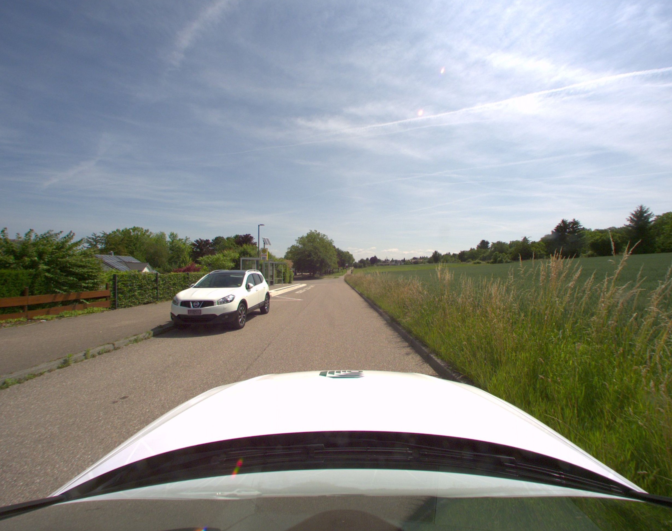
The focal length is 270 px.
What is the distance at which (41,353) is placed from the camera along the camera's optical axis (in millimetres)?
4740

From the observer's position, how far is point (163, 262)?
68.3m

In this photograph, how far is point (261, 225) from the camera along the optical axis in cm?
2648

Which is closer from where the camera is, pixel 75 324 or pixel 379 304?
pixel 75 324

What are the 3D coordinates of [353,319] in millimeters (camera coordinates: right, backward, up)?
(580, -8496, -1708)

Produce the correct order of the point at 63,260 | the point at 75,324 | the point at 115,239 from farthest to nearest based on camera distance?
the point at 115,239 > the point at 63,260 > the point at 75,324

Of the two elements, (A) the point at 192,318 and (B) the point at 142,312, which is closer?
(A) the point at 192,318

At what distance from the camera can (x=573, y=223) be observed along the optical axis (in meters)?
73.8

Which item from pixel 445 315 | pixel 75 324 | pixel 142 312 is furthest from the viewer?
pixel 142 312

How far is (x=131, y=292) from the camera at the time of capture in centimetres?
1072

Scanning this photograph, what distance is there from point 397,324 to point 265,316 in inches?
188

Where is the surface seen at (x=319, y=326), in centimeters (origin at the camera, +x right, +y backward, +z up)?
(-45, -736, -168)

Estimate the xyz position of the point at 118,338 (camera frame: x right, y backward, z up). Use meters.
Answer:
(-4.76, -5.83, -1.57)

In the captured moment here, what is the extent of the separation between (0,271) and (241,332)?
6356mm

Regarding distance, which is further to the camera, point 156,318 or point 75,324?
point 156,318

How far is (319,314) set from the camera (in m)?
9.50

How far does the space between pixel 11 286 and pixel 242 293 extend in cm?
571

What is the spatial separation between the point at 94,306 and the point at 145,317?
89.6 inches

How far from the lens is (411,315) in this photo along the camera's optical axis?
5.82 metres

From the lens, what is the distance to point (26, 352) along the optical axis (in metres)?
4.66

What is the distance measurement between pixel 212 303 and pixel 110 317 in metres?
4.31

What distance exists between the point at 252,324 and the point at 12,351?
14.6 ft

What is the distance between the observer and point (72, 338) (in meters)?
5.74
